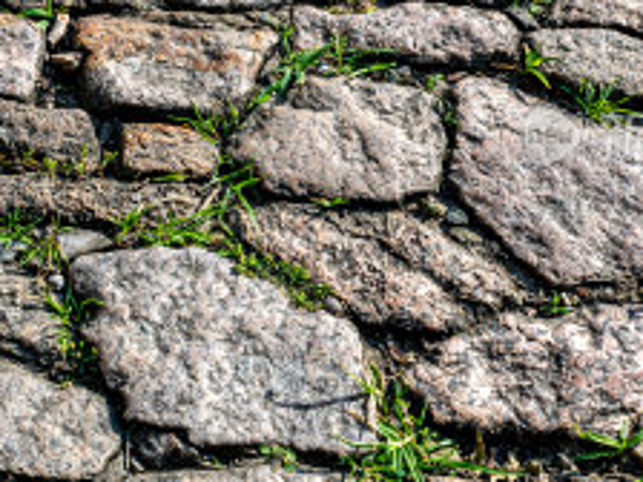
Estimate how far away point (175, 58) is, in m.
2.52
